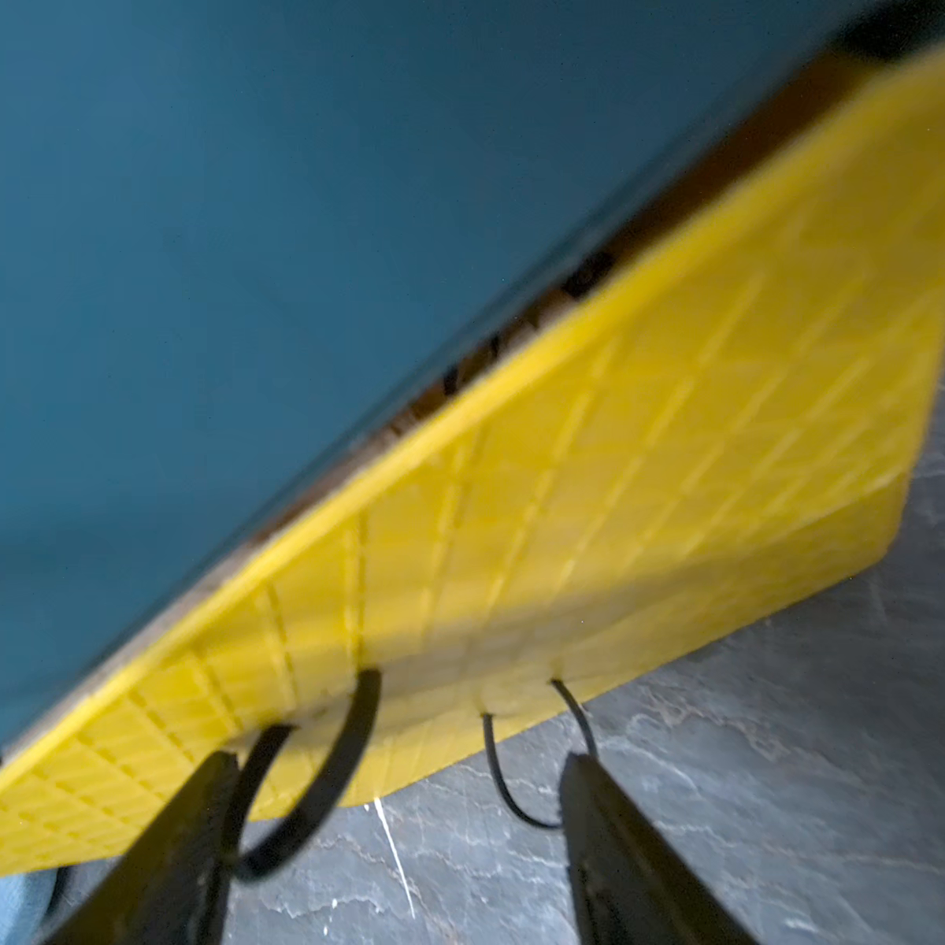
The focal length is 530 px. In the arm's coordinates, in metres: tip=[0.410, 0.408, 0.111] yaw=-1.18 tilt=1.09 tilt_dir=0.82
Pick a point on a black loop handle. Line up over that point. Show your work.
Black loop handle: pixel (520, 815)
Going straight down, the gripper lands at: (409, 775)
Offset right in the image ≈ -0.024 m (measured in the arm's xy plane; from this camera angle, the point appears right of the landing spot)
Offset up in the image ≈ -0.011 m
Image right, in the arm's axes = (cos(yaw), sin(yaw)) = (cos(-1.18), sin(-1.18)) = (0.381, -0.925)
Image up, in the arm's axes = (-sin(yaw), cos(yaw)) = (0.925, 0.381)
Move = offset right * image right + offset up * image up = -0.024 * (0.381, -0.925) + (-0.011) * (0.925, 0.381) = (-0.019, 0.018) m
Goal = tip + move = (0.410, 0.408) + (-0.019, 0.018) = (0.391, 0.426) m
Distance to move = sqrt((-0.019)^2 + 0.018^2) = 0.026 m
Lined up already (within 0.02 m)? 0.026 >= 0.02, so no
